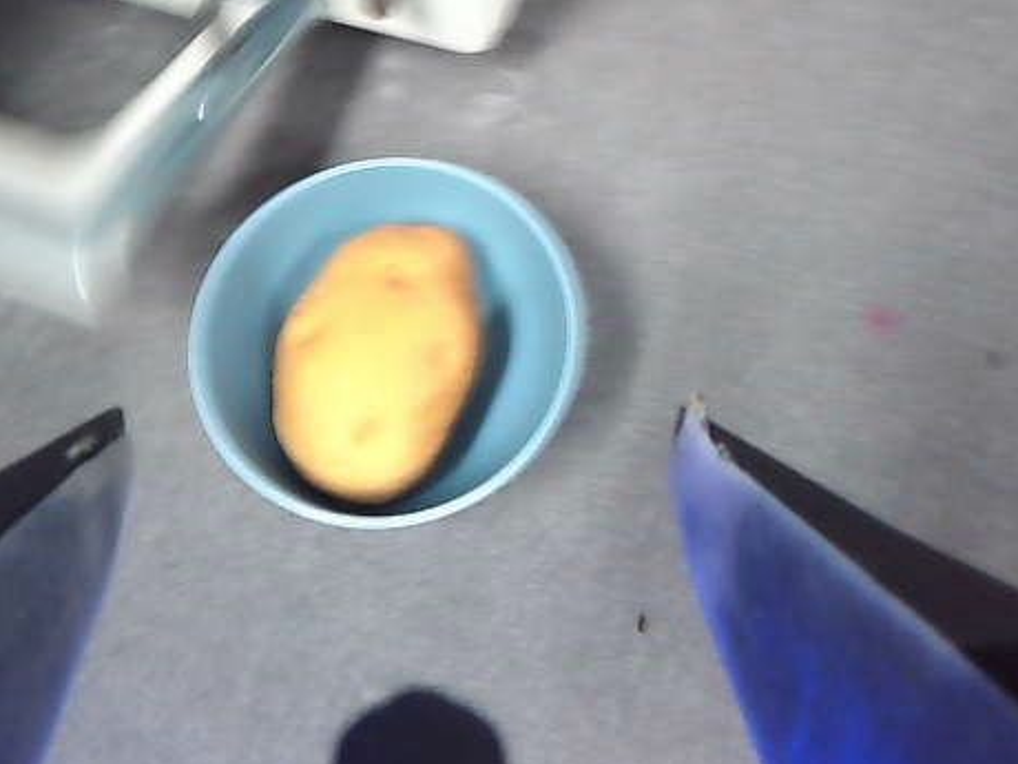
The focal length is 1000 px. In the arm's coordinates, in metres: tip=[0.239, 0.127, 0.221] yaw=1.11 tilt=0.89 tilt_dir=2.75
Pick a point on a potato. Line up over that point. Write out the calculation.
Potato: pixel (381, 335)
Where the gripper would land: (449, 653)
Offset right in the image ~ -0.018 m
Offset up in the image ~ 0.083 m
Image right, in the arm's axes = (cos(yaw), sin(yaw)) = (cos(1.11), sin(1.11)) = (0.445, 0.896)
Image up, in the arm's axes = (-sin(yaw), cos(yaw)) = (-0.896, 0.445)
Move = offset right * image right + offset up * image up = -0.018 * (0.445, 0.896) + 0.083 * (-0.896, 0.445) = (-0.082, 0.021) m
New position = tip + move = (0.239, 0.127) + (-0.082, 0.021) = (0.157, 0.148) m
Length of the move = sqrt((-0.082)**2 + 0.021**2) = 0.085 m
Already lined up (within 0.02 m)? 0.085 >= 0.02, so no
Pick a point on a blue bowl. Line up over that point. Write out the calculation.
Blue bowl: pixel (275, 255)
Where the gripper would land: (449, 653)
Offset right in the image ~ -0.057 m
Offset up in the image ~ 0.121 m
Image right, in the arm's axes = (cos(yaw), sin(yaw)) = (cos(1.11), sin(1.11)) = (0.445, 0.896)
Image up, in the arm's axes = (-sin(yaw), cos(yaw)) = (-0.896, 0.445)
Move = offset right * image right + offset up * image up = -0.057 * (0.445, 0.896) + 0.121 * (-0.896, 0.445) = (-0.134, 0.003) m
New position = tip + move = (0.239, 0.127) + (-0.134, 0.003) = (0.105, 0.130) m
Length of the move = sqrt((-0.134)**2 + 0.003**2) = 0.134 m
Already lined up (within 0.02 m)? 0.134 >= 0.02, so no
